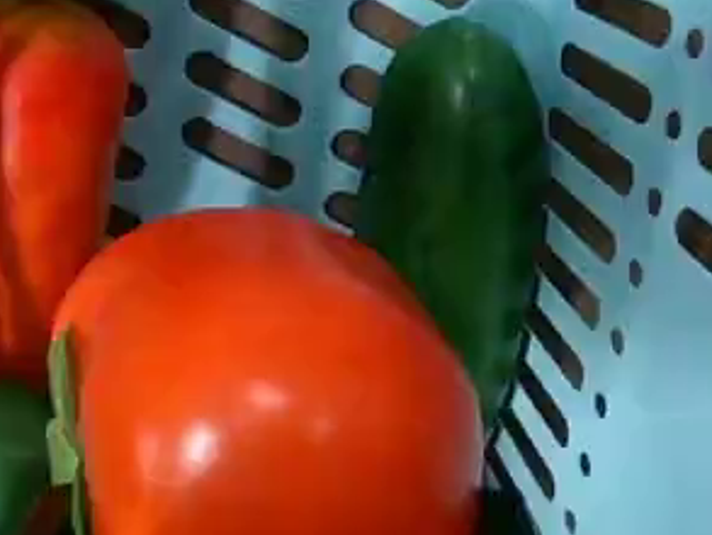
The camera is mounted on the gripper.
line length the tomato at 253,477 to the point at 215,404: 1.1 cm
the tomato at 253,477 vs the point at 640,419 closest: the tomato at 253,477
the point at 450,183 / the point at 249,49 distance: 6.3 cm
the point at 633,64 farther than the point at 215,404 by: 7.5 cm
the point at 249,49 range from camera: 24.0 cm
